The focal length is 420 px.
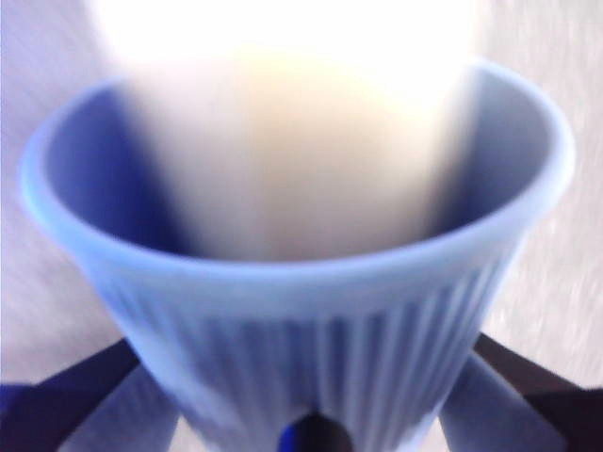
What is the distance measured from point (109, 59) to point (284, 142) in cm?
5.3

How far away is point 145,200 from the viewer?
99 mm

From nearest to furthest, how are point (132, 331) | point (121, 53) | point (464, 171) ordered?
point (132, 331) < point (464, 171) < point (121, 53)

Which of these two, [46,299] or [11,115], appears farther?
[46,299]

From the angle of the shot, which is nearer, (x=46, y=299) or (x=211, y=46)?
(x=211, y=46)

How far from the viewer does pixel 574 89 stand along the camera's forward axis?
0.201 meters

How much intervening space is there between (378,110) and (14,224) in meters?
0.110

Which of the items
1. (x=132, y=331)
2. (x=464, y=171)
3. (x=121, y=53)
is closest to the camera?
(x=132, y=331)

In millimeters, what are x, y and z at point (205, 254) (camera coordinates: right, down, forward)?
(-31, 9, 126)

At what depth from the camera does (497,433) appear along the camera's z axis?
0.243 feet

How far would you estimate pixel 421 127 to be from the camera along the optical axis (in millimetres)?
126

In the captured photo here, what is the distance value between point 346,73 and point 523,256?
170 millimetres

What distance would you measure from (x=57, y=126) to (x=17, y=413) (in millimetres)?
45

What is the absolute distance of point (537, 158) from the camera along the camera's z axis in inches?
2.60

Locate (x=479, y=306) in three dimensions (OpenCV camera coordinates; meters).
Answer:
(0.024, 0.012, 0.061)

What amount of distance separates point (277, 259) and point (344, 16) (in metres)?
0.078

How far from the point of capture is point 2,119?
11.3 centimetres

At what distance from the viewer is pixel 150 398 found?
0.265ft

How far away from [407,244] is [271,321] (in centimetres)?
9.2

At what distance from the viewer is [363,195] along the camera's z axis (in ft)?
0.432

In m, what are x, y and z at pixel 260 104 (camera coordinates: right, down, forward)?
(-0.013, -0.032, 0.114)

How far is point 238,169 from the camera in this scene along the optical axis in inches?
4.73
